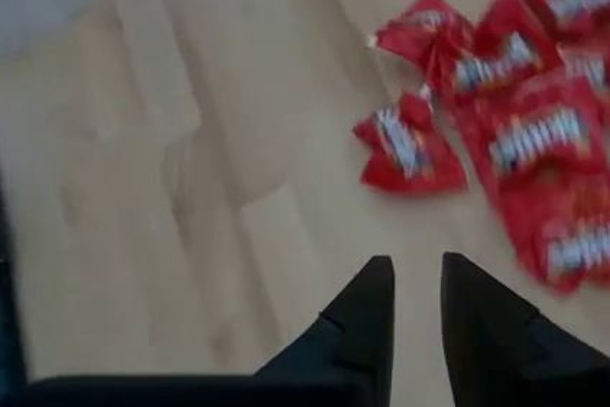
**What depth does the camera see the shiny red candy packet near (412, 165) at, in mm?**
Roughly 302 millimeters.

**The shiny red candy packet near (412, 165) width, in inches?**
Roughly 2.4 inches.

